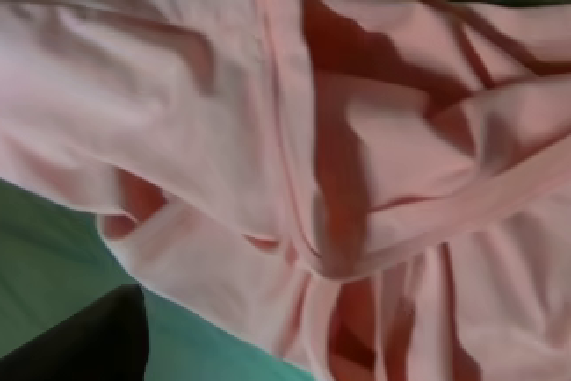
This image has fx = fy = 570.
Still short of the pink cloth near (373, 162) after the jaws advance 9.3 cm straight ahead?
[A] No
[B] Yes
B
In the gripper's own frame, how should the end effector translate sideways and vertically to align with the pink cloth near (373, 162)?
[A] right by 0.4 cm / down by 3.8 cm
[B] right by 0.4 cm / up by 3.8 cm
A
